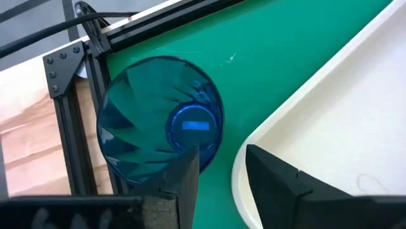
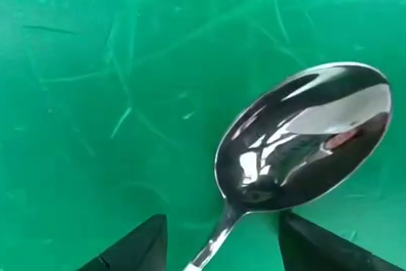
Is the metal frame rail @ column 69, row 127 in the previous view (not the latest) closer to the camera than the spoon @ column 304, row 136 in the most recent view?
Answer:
No.
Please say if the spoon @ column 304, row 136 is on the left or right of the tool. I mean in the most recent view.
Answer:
Right.
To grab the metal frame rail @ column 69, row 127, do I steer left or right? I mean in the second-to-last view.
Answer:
Left.
